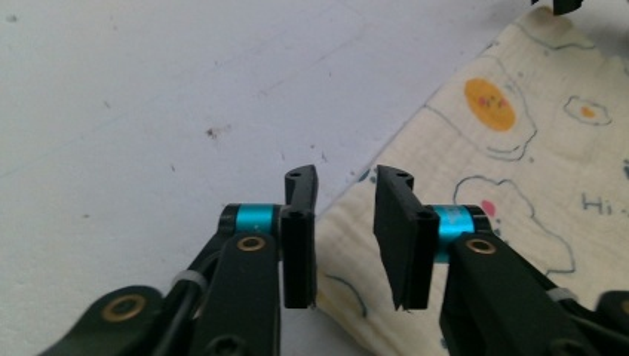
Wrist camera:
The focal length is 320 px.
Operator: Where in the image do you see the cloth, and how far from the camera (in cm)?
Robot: <518, 149>, 18.6 cm
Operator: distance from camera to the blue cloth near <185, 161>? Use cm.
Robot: not found
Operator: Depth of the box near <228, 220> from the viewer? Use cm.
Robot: box not visible
